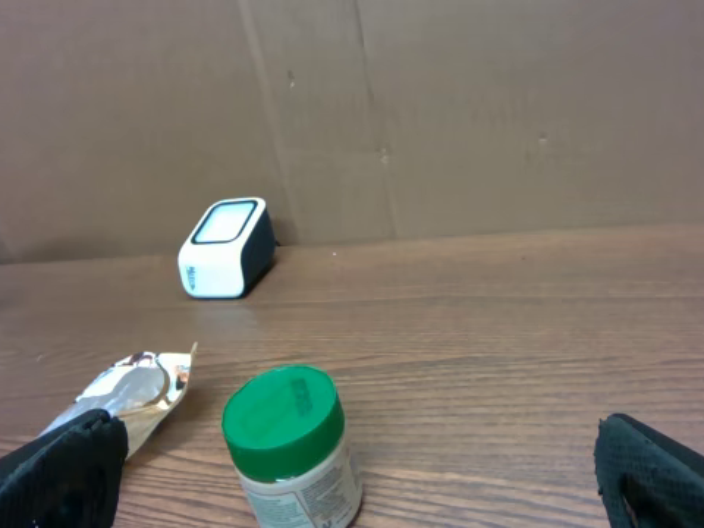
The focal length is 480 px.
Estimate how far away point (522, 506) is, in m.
0.275
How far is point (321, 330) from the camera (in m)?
0.483
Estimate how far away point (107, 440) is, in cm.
8.6
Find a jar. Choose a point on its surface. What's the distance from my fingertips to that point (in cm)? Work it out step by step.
Where the fingertips would meet: at (368, 436), depth ≈ 9.5 cm
Jar: at (283, 415), depth ≈ 25.7 cm
Forward = object depth - fingertip depth = 25.7 - 9.5 = 16.2 cm
Right of the fingertips ≈ -4.6 cm
Down from the fingertips ≈ 4.8 cm
Straight-line distance = √(forward² + right² + down²) = √(16.2² + (-4.6)² + 4.8²) = 17.5 cm
